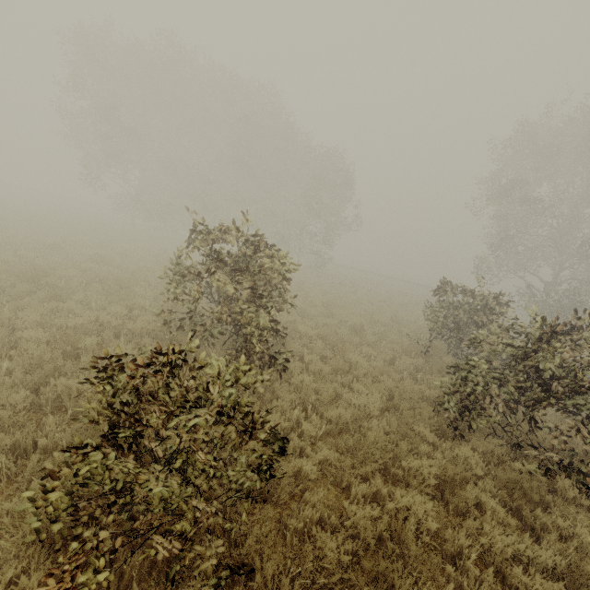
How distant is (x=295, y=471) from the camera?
4648 millimetres

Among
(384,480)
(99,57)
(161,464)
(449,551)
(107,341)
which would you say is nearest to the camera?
(161,464)

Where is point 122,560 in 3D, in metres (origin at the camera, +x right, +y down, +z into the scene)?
(-1.73, 2.66, 2.96)

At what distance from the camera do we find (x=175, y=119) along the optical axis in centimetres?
2692

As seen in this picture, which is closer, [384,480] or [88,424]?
[88,424]

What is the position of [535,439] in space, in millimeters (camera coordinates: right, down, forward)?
(5721, 3437, 7027)

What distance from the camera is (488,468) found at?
5770mm

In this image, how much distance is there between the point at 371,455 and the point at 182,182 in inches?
1214

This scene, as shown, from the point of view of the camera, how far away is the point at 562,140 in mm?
21094

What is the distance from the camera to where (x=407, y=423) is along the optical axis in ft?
21.7

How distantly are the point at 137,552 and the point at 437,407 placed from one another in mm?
6510

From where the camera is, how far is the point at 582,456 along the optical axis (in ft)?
21.5

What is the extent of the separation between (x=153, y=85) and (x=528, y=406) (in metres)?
32.4

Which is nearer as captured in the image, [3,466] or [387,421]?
[3,466]

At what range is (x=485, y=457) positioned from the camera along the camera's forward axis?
6258 millimetres

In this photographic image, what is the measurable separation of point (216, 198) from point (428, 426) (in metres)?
26.0

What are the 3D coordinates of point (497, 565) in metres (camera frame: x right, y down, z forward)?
(2.85, 3.81, 4.15)

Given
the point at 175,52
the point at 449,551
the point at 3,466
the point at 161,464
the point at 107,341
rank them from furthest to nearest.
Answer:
the point at 175,52, the point at 107,341, the point at 449,551, the point at 3,466, the point at 161,464

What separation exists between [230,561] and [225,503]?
31.7 inches

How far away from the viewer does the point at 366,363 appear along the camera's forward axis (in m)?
8.84

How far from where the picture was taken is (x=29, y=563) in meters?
2.97

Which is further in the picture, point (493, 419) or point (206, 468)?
point (493, 419)
